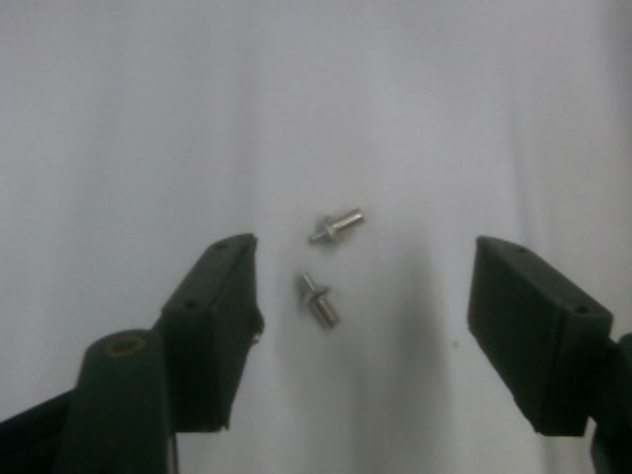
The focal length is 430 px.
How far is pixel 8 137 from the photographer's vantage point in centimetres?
13.2

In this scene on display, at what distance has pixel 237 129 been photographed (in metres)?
0.134

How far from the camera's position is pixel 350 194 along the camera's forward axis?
0.131 metres

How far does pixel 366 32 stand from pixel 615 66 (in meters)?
0.085

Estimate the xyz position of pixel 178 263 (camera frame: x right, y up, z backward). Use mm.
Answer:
(-40, -8, -126)

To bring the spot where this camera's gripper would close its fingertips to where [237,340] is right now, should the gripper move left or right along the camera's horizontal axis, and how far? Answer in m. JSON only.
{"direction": "left", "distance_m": 0.026}

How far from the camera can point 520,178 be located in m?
0.133

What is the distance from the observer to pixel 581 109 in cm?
13.8

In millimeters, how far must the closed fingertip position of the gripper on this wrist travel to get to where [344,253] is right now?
16

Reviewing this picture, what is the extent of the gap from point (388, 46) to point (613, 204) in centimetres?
8.8

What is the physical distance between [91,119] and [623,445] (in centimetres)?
15.0

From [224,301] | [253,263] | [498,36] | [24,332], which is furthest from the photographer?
[498,36]

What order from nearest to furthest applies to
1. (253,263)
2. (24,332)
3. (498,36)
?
(253,263)
(24,332)
(498,36)

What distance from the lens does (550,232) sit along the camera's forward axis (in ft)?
0.428

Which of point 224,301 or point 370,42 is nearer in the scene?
point 224,301

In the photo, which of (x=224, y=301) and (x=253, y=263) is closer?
(x=224, y=301)

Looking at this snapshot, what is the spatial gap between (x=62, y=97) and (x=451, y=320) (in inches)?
5.41

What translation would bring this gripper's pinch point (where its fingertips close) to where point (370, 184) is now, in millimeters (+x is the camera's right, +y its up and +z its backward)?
(6, 23, -20)

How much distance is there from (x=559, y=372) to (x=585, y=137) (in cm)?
10.0

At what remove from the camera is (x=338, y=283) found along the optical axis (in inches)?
4.97

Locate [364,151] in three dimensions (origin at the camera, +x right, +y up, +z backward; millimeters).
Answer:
(15, 27, -134)

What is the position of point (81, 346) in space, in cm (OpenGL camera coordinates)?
(-6.6, -3.1, -12.2)

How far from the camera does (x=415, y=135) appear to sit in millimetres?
135

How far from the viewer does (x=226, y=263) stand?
0.270 feet

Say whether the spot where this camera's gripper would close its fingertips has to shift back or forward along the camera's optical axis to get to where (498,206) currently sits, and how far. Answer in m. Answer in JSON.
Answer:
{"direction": "forward", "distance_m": 0.019}

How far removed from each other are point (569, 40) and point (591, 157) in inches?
1.65
